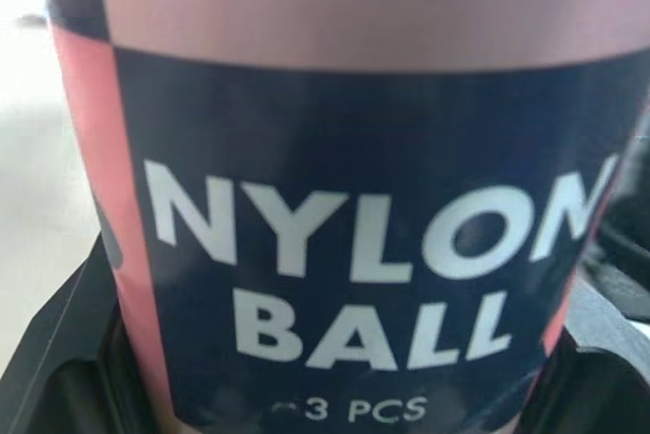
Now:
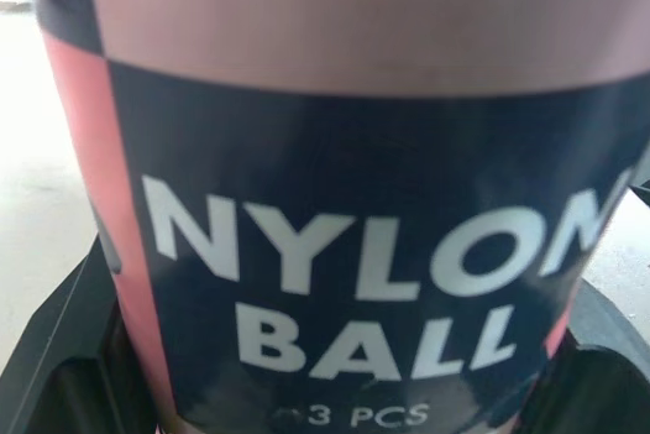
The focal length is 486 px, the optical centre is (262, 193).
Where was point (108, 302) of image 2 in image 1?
on the gripper
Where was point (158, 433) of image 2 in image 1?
on the gripper
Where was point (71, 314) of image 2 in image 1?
on the gripper
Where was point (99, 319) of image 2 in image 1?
on the gripper
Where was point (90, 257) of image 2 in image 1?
on the gripper
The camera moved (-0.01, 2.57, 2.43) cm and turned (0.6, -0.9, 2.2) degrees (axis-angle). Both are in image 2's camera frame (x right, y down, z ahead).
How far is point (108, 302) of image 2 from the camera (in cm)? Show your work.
Match in image 1: it moves with the camera, so can't triangulate
Depth by eye ≈ 6.3 cm
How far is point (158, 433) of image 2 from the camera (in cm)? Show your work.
Match in image 1: it moves with the camera, so can't triangulate
Depth by eye ≈ 6.9 cm
